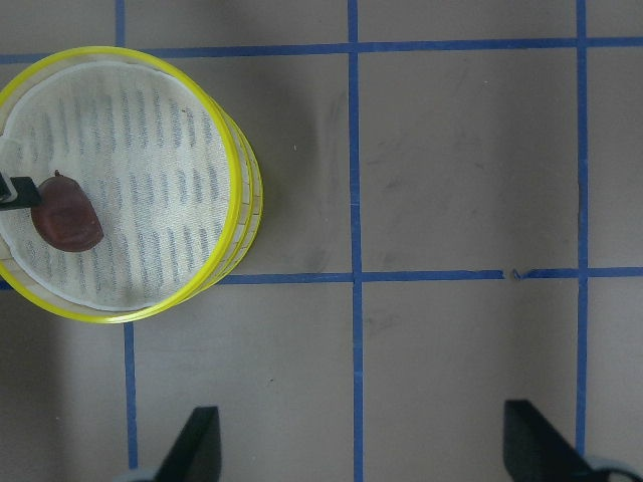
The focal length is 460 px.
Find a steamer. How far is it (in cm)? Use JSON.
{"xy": [237, 152], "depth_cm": 37.0}
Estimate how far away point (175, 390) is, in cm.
49.6
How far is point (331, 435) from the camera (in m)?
0.50
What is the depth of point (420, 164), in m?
0.48
